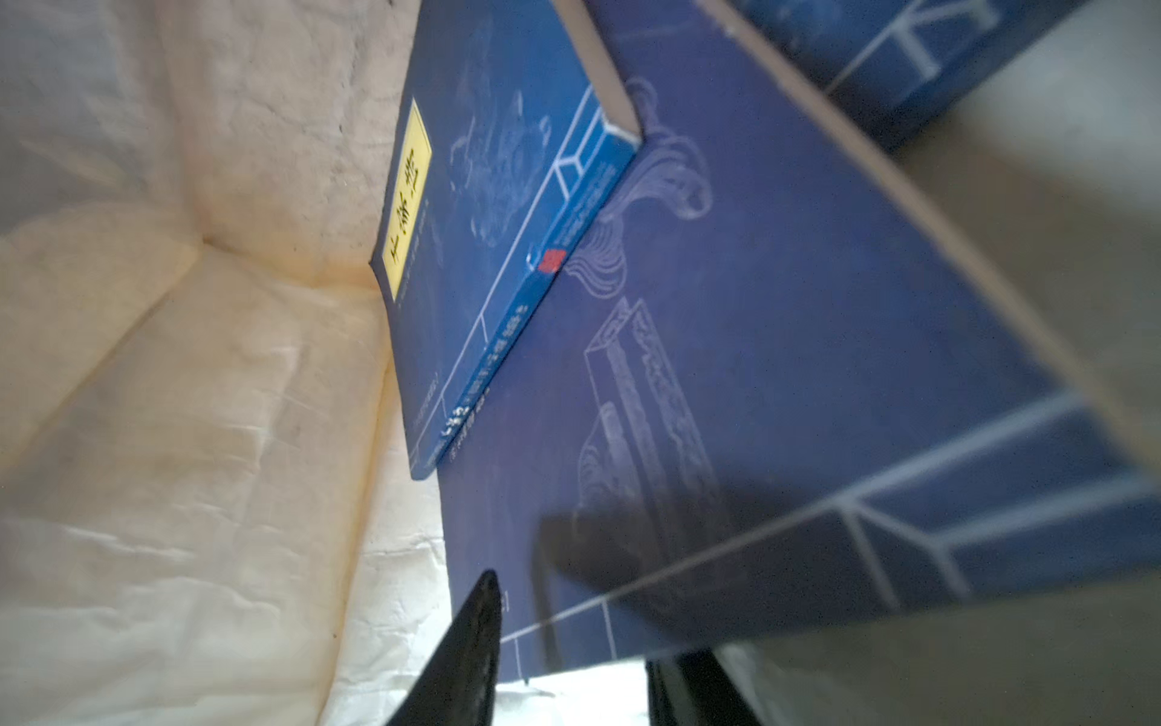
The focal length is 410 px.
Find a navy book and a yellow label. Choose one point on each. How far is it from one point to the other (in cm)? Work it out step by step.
Navy book: pixel (719, 369), depth ≈ 6.3 cm
Yellow label: pixel (417, 144), depth ≈ 17.0 cm
Offset across the image ≈ 12.2 cm
Depth offset = 17.0 - 6.3 = 10.7 cm
Straight-line distance = sqrt(offset across the image^2 + depth offset^2) = sqrt(12.2^2 + 10.7^2) = 16.2 cm
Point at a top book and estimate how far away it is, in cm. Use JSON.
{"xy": [517, 132], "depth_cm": 9.9}
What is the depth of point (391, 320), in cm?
20.4
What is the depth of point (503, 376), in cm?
12.6
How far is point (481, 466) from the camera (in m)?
0.14
